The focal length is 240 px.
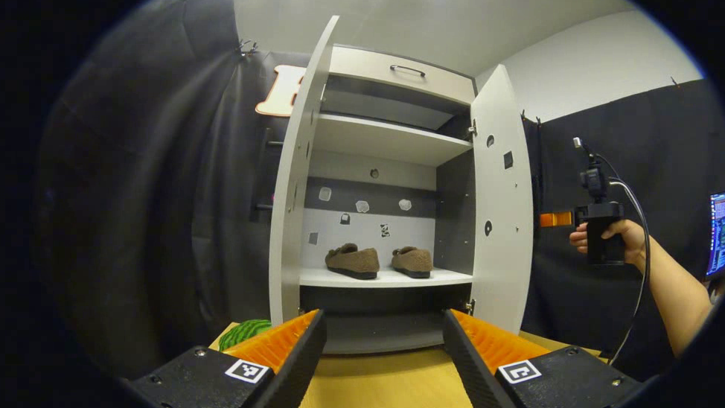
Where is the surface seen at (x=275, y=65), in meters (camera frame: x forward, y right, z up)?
(0.812, -0.395, 0.676)

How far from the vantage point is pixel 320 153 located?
783 millimetres

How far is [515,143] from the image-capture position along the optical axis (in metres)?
0.402

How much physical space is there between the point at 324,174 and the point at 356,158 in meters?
0.127

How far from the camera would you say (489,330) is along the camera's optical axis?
0.100 meters

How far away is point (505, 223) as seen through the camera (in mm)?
432

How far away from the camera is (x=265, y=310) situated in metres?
0.734

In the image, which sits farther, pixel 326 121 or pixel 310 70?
pixel 326 121

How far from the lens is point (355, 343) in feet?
1.555

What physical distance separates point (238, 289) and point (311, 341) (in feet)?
2.552

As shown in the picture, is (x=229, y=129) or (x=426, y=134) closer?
(x=426, y=134)

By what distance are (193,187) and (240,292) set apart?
440 millimetres

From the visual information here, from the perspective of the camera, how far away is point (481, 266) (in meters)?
0.503

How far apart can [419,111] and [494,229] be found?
1.601 feet

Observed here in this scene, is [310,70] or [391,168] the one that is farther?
[391,168]

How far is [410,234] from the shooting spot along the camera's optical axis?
81.0 cm

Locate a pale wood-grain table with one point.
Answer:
(386,398)

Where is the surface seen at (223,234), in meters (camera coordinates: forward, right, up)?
(0.715, -0.482, -0.114)
